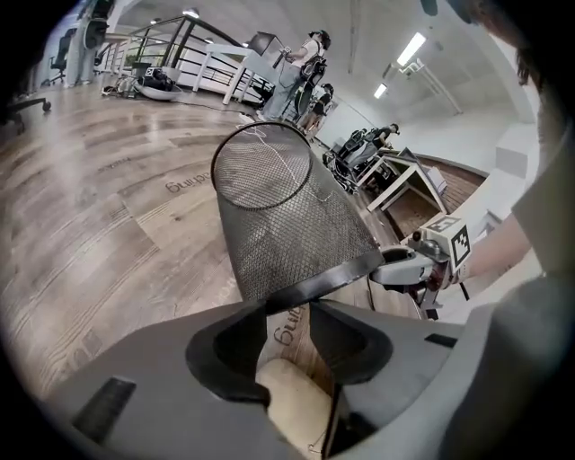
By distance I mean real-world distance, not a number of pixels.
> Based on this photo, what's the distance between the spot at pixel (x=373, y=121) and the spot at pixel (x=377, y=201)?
Estimated: 5.67 metres.
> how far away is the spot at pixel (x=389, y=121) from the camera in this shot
That's 3.90 metres.
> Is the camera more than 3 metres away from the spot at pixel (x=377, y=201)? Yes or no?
No
